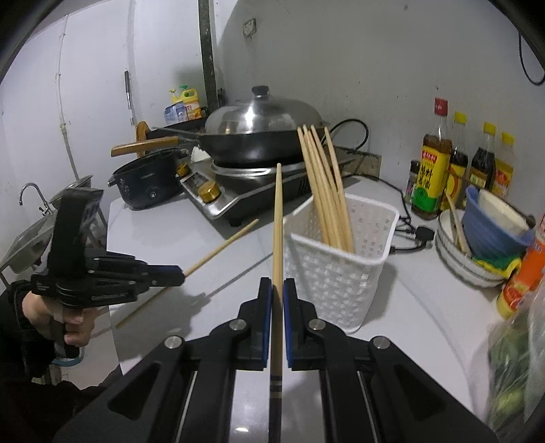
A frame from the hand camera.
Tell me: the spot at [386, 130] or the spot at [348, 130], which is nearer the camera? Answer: The spot at [386, 130].
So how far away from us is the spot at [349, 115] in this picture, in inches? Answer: 21.2 inches.
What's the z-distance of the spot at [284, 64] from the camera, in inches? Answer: 24.2 inches.
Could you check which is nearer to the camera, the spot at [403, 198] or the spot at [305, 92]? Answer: The spot at [403, 198].
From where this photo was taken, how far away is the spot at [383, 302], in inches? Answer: 9.3 inches.
